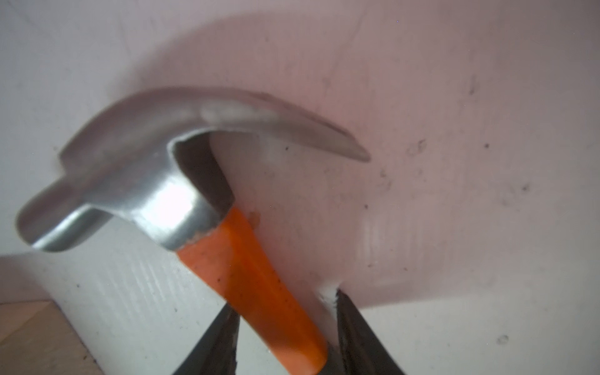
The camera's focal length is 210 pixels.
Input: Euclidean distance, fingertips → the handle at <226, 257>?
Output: 4.1 cm
